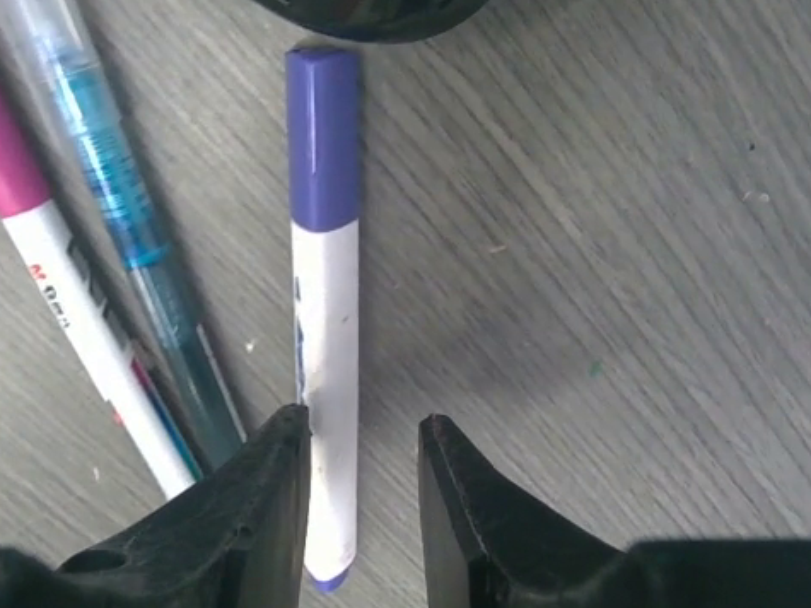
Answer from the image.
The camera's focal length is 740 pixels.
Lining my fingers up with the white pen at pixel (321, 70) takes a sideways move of 0.6 centimetres to the left.
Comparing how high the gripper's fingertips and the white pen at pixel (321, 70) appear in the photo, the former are lower.
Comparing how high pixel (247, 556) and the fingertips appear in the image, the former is lower.
